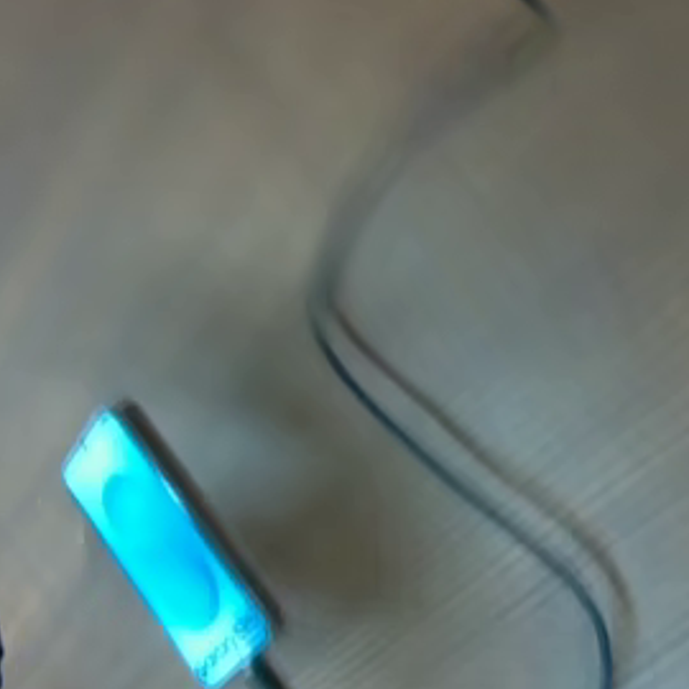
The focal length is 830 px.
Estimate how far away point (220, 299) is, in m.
0.384
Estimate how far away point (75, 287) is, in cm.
43.5
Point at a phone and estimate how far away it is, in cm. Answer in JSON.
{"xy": [128, 481], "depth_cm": 42.7}
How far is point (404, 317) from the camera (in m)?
0.335
